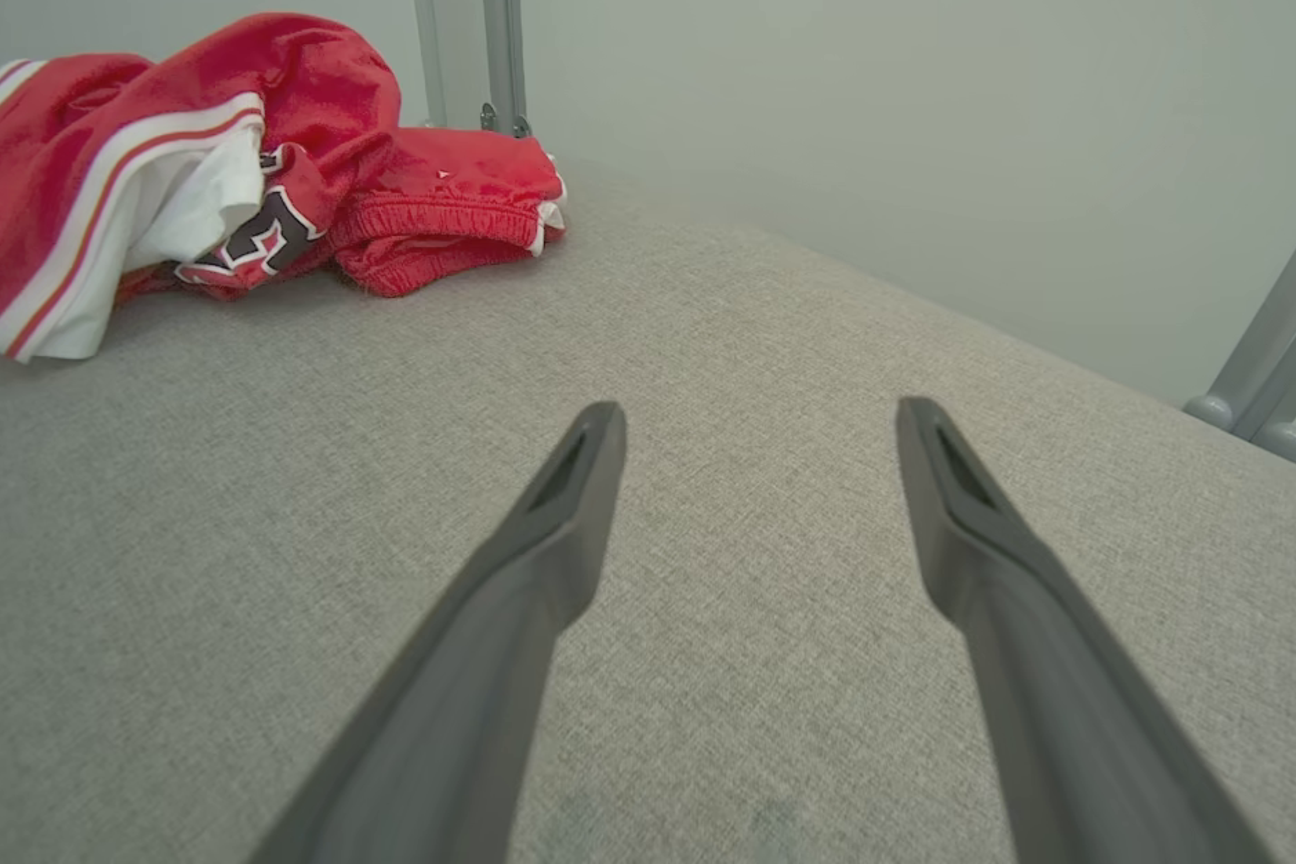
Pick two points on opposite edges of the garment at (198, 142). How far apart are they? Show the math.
Actual size: about 10.9 cm
Edge pixels: (181, 53), (229, 297)
Size in pixels = sqrt((229 - 181)^2 + (297 - 53)^2) = 249 px
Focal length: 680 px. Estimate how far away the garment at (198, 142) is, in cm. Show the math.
Distance = focal length * actual size / size in pixels = 680 * 10.9 / 249 = 29.8 cm
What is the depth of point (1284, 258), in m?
0.55
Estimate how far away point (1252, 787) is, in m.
0.18
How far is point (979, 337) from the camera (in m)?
0.40
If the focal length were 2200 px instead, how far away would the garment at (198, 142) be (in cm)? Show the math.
Distance = focal length * actual size / size in pixels = 2200 * 10.9 / 249 = 96.3 cm
